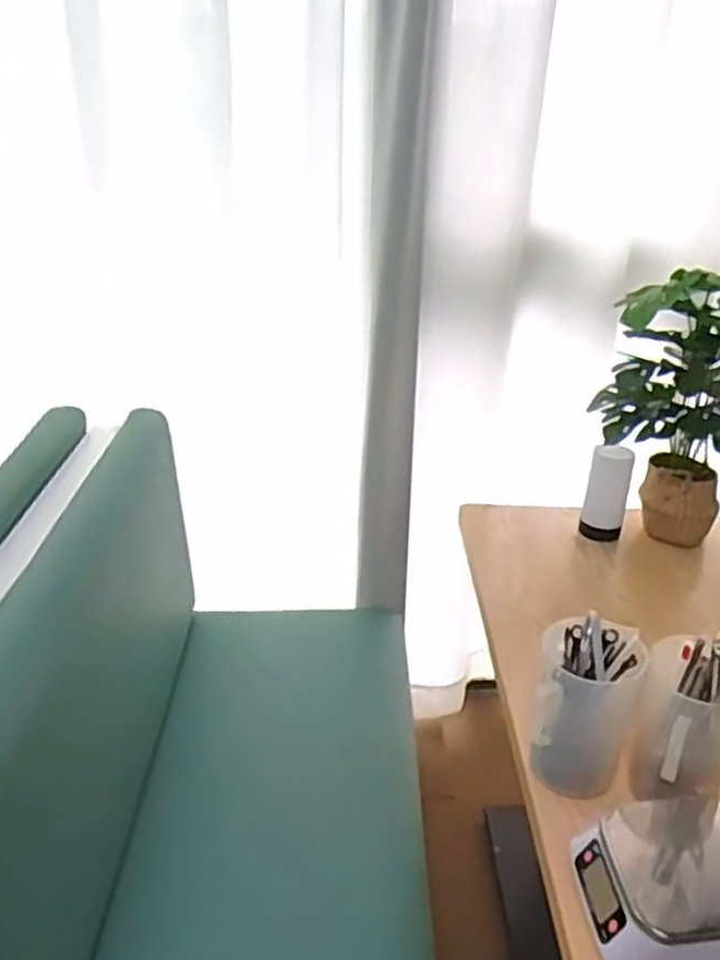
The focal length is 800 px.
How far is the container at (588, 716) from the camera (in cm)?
103.0
